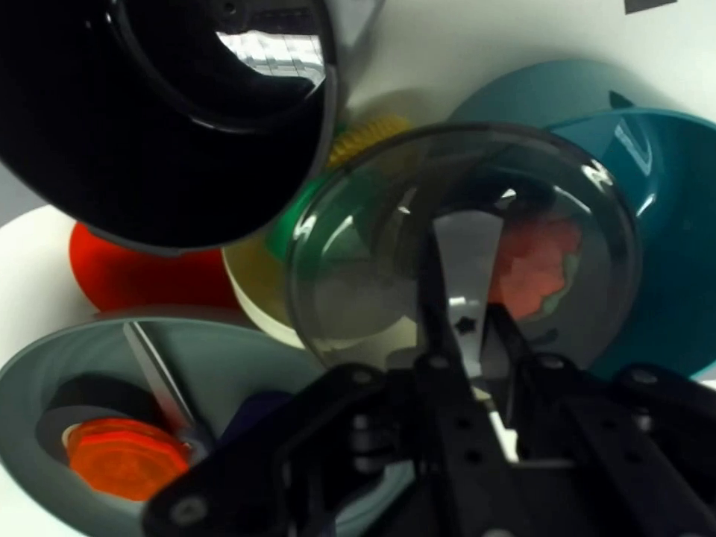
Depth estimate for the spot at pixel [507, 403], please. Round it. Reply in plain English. From where the picture was taken, the spot at pixel [507, 403] is about 0.14 m away.
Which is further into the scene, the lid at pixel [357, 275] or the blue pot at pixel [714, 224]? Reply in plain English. Comparing the lid at pixel [357, 275] with the blue pot at pixel [714, 224], the object at greater depth is the blue pot.
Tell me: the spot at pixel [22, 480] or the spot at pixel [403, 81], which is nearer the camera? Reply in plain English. Looking at the spot at pixel [22, 480] and the spot at pixel [403, 81], what sits nearer the lens is the spot at pixel [403, 81].
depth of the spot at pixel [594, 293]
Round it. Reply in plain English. Seen from the camera, the spot at pixel [594, 293] lies at a depth of 0.17 m.
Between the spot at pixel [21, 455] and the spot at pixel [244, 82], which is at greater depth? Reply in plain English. As for the spot at pixel [21, 455] and the spot at pixel [244, 82], the farther away is the spot at pixel [21, 455].
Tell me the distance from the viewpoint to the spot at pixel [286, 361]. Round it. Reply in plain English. The range from the camera to the spot at pixel [286, 361] is 0.29 m.
